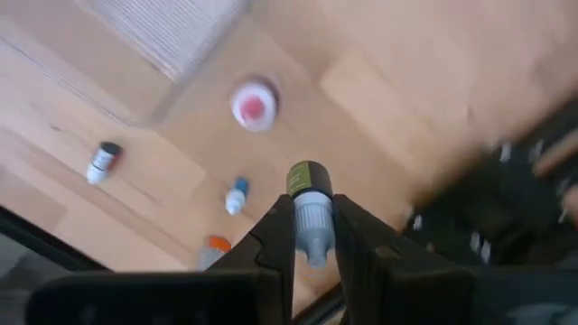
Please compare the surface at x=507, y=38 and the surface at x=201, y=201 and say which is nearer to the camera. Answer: surface at x=507, y=38
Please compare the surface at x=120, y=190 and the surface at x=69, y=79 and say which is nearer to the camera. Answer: surface at x=69, y=79
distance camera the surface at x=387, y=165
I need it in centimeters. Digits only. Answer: 30.5
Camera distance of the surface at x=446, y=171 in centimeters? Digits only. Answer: 30.4
